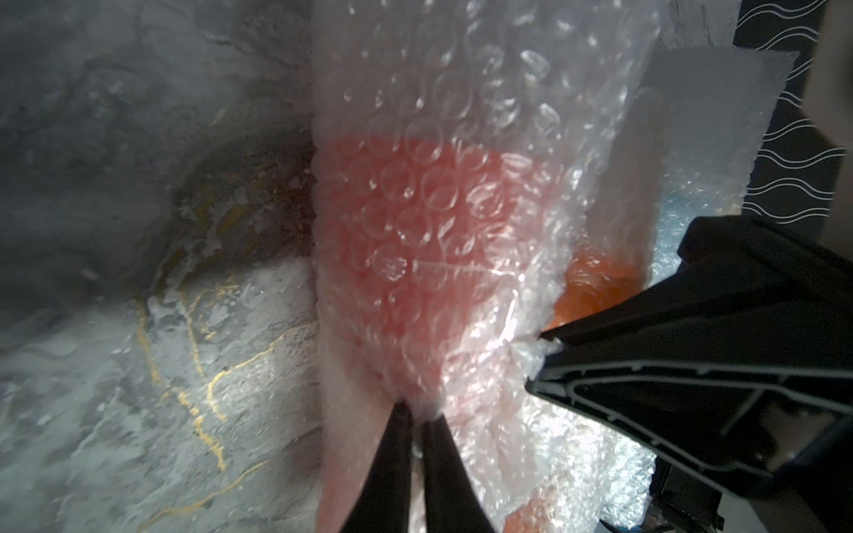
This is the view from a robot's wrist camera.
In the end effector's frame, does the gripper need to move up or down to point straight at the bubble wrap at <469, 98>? up
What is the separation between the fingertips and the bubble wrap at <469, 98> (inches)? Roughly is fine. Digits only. 3
